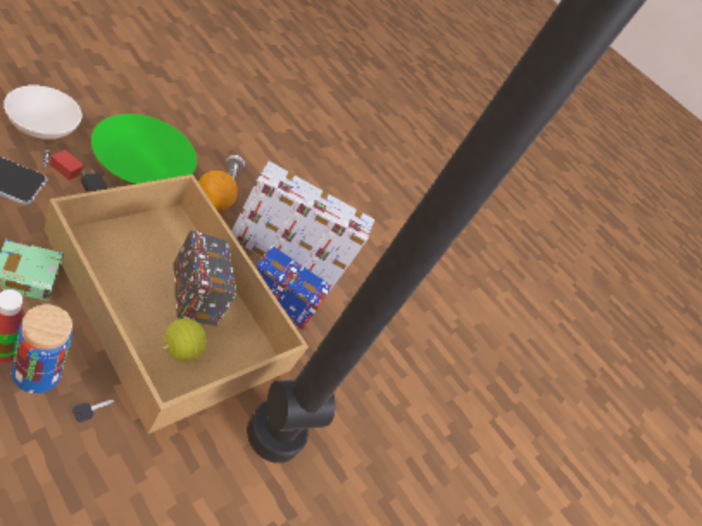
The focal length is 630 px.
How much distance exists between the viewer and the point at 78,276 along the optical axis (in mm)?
907

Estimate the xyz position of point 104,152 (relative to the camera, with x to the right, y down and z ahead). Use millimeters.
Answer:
(-458, -204, 1120)

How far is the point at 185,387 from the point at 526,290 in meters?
0.851

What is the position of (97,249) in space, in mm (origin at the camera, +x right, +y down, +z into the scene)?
(-415, -22, 993)

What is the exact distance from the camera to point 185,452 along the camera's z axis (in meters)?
0.861

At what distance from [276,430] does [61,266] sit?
421 mm

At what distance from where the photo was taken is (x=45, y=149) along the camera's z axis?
3.530ft

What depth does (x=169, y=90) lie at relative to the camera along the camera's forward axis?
1342 millimetres

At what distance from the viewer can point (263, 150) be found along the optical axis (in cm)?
135.6

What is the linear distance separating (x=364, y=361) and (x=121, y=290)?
43.2 cm

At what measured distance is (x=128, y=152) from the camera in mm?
1160

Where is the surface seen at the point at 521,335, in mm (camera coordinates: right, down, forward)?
(350, 149, 1359)

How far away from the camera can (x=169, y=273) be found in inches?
40.63

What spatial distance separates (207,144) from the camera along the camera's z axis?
128.7 cm

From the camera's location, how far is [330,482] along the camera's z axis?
94.0 centimetres
